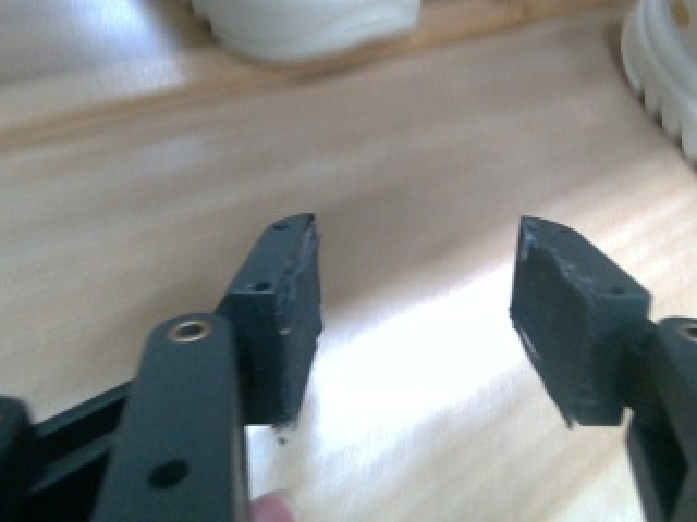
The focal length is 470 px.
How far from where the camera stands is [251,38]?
17.5cm

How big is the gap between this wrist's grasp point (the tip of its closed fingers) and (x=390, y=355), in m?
0.040

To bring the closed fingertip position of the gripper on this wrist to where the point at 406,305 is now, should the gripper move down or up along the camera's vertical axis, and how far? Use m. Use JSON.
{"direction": "down", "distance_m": 0.018}

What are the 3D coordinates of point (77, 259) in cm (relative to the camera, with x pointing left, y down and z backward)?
(7.7, 0.0, -14.1)

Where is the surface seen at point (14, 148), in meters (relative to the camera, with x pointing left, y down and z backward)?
(0.108, -0.037, -0.162)

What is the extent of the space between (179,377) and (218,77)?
0.147 metres

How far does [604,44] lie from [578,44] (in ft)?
0.056

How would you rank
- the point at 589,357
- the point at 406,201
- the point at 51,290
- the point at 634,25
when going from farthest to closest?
the point at 634,25 → the point at 406,201 → the point at 51,290 → the point at 589,357

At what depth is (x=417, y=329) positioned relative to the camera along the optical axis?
0.137 metres

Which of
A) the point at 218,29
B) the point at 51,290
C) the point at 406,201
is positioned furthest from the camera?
the point at 218,29

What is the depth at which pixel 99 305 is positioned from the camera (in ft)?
0.440

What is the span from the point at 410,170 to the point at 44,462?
0.139 m

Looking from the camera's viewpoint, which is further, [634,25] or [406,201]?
[634,25]

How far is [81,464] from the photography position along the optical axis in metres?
0.065

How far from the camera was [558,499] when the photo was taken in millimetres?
114

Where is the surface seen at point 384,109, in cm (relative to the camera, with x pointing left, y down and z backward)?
(-1.5, -6.2, -19.1)

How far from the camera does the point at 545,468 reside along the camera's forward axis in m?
0.118

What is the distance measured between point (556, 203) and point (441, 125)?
0.056m

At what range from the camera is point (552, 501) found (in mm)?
114

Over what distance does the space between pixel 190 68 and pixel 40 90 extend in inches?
1.96

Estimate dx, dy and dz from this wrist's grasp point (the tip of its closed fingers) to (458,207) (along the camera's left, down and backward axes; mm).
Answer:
(-25, -14, -59)

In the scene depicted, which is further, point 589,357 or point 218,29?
point 218,29

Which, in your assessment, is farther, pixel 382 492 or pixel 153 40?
pixel 153 40

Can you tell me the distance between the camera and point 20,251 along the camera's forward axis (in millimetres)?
142

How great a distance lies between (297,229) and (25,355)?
80 millimetres

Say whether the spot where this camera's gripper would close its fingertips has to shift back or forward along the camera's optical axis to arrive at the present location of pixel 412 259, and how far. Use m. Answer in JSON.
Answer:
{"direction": "forward", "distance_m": 0.044}

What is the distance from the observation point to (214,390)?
0.207 feet
